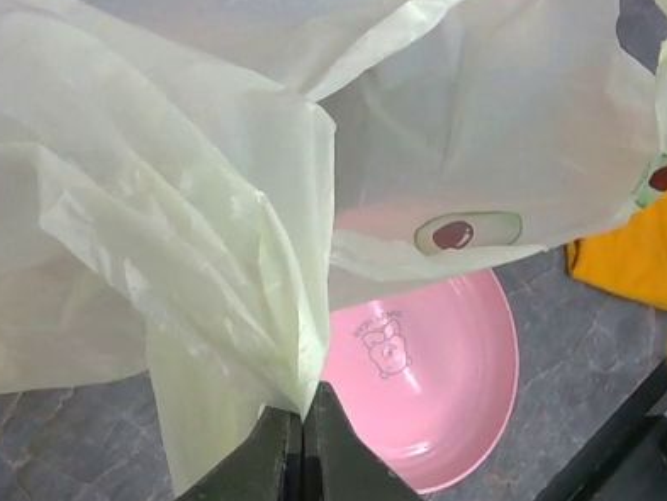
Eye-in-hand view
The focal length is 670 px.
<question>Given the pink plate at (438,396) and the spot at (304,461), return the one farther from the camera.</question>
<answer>Looks like the pink plate at (438,396).</answer>
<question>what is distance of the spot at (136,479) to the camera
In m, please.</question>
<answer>The camera is 0.375 m from the spot at (136,479).</answer>
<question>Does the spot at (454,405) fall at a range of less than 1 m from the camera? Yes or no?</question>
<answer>Yes</answer>
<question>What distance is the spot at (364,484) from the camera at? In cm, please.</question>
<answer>Approximately 8.6 cm.</answer>
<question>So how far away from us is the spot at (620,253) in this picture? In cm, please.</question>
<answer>Roughly 60.7 cm from the viewpoint.</answer>
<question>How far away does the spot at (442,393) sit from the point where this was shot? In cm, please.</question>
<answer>Roughly 48.6 cm from the viewpoint.</answer>
